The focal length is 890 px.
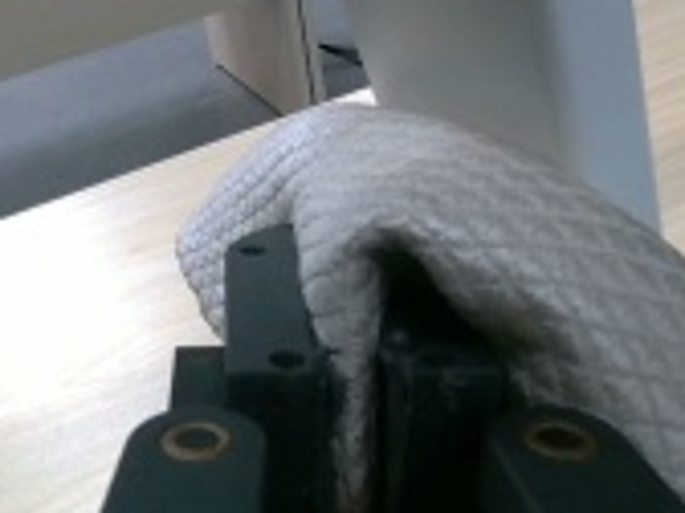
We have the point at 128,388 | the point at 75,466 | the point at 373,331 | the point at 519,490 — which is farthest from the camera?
the point at 128,388

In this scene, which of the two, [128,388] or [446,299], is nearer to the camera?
[446,299]

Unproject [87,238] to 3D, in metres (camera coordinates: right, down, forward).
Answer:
(-0.139, -0.010, 0.471)

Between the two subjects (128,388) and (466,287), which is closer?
(466,287)

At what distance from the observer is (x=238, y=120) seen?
210.3 cm

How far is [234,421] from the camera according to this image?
0.236 feet

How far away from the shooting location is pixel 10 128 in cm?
224.6

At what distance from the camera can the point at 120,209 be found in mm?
492

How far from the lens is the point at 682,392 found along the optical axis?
83 mm

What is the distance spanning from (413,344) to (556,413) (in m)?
0.015

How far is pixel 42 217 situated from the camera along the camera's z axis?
0.497 meters

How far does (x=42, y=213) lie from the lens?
0.500m

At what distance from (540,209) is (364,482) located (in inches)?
1.26

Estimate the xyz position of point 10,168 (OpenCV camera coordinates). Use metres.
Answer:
(-0.802, -0.211, 2.060)

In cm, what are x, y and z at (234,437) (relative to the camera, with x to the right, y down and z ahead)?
(-0.9, 1.4, 7.0)

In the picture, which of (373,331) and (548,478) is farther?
(373,331)

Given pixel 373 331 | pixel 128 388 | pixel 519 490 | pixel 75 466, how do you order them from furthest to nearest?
pixel 128 388 → pixel 75 466 → pixel 373 331 → pixel 519 490

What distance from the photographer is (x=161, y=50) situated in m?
2.542

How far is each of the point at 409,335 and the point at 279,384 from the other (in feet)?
0.054

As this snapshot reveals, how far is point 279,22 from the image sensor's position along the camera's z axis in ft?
6.159

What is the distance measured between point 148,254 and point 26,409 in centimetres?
11.4

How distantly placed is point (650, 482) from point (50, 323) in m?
0.381

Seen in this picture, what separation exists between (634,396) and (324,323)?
2.9cm
